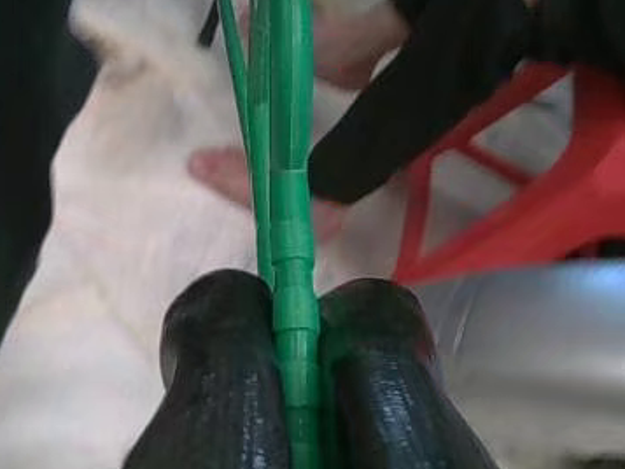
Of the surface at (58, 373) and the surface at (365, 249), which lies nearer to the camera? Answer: The surface at (58, 373).
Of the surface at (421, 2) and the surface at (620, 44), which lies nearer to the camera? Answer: The surface at (620, 44).
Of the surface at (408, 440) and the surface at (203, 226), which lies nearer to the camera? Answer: The surface at (408, 440).
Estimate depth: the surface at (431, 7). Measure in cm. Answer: 88.0 cm.
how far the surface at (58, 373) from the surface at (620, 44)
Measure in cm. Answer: 68.8 cm.
